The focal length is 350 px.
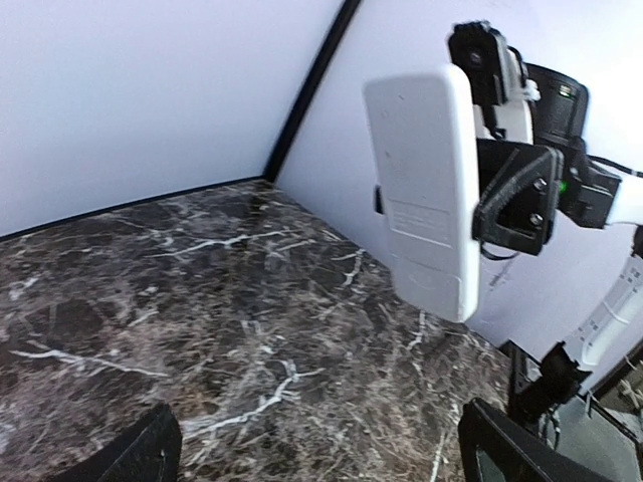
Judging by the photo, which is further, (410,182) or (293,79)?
(293,79)

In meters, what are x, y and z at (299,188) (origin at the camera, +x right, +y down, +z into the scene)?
(-0.034, -0.140, 0.885)

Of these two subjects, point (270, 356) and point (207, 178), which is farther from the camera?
point (207, 178)

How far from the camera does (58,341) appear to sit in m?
0.28

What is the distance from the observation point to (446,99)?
12.3cm

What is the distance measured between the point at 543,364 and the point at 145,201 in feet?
2.43

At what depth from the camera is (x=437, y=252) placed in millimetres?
164

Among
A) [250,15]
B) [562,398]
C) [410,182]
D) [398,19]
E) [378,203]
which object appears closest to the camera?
[410,182]

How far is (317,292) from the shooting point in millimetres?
550

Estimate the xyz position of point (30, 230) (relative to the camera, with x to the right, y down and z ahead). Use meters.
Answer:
(-0.388, -0.016, 0.364)

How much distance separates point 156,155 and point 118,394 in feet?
1.33

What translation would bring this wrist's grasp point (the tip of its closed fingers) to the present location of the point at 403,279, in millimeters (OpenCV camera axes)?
(50, -33, 102)

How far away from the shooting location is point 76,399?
246 mm

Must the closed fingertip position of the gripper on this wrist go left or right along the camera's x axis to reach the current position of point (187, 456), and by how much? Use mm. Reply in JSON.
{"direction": "left", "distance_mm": 117}

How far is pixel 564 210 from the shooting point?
25.1cm

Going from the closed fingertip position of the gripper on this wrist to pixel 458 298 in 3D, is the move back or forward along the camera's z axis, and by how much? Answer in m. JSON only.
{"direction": "forward", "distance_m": 0.072}

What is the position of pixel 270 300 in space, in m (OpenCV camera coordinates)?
(-0.060, 0.083, 0.485)

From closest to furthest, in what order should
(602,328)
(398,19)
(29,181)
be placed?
(29,181) < (602,328) < (398,19)

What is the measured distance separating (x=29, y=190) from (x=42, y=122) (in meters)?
0.10

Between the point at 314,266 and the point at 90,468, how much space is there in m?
0.56

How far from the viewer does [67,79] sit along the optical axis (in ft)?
1.06

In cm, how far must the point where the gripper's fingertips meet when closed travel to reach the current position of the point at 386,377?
39.9

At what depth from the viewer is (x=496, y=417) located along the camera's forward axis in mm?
75

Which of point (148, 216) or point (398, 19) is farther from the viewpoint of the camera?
point (398, 19)

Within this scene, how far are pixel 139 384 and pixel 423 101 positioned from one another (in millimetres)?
339

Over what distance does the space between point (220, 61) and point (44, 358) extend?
514 mm

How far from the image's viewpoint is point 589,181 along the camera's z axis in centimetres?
23.3
